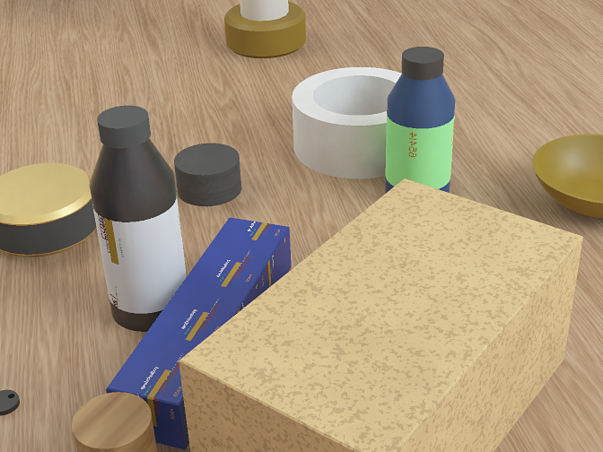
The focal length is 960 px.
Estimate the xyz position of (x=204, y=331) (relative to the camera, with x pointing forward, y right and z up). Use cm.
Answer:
(56.2, -5.7, -6.2)

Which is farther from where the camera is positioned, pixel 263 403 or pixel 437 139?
pixel 437 139

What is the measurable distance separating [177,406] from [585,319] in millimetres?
271

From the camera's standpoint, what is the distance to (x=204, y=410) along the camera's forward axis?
46.4 cm

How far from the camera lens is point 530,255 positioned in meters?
0.520

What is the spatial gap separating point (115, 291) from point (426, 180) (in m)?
0.251

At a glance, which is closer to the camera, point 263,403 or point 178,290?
point 263,403

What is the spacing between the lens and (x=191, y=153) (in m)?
0.758

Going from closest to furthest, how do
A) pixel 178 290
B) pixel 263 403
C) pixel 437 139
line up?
pixel 263 403, pixel 178 290, pixel 437 139

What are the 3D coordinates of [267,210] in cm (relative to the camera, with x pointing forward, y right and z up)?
(73.7, -2.6, 1.2)

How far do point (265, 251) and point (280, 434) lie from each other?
211mm

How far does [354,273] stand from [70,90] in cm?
51.7

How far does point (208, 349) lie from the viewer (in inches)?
18.21

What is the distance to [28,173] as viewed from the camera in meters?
0.726

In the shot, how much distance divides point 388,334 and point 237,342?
74mm

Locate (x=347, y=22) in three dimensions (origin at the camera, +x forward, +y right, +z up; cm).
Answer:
(105.4, 5.1, 22.3)

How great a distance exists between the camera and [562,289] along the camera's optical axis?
53.3 cm

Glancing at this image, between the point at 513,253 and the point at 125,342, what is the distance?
251 millimetres

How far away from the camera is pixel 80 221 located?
69.3 centimetres

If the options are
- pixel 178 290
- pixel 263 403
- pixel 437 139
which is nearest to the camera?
pixel 263 403

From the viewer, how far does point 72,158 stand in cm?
81.6

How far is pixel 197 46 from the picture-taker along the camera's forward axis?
1013mm
